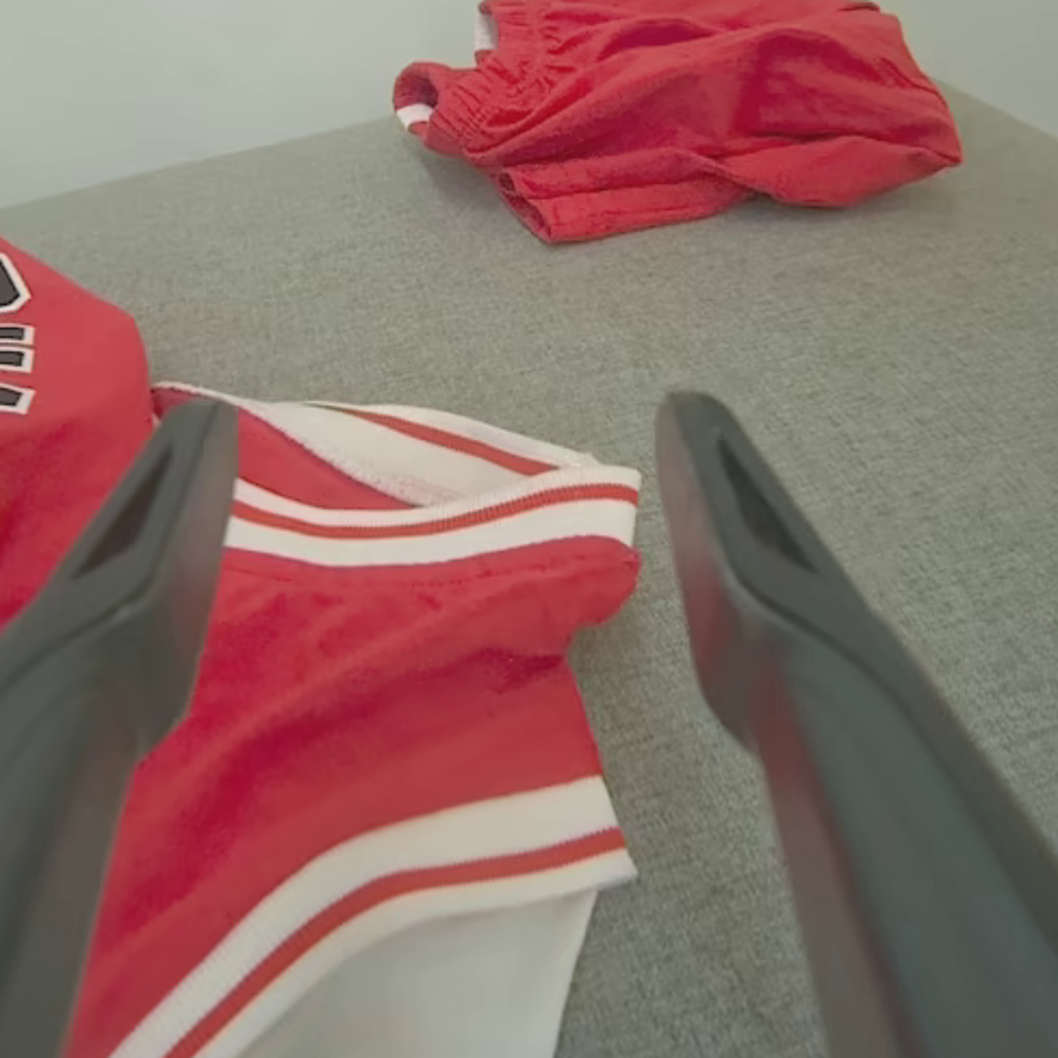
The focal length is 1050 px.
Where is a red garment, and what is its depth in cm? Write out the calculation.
Location: (668, 98)
Endpoints: (411, 131), (926, 79)
Size in the image = √((926 − 411)² + (131 − 79)²) = 518 px
Real size ≈ 16.7 cm
Depth = focal length × real size / size in the image = 1050 × 16.7 / 518 = 33.9 cm
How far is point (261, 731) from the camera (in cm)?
17.5
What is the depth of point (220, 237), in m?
0.371
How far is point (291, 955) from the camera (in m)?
0.158
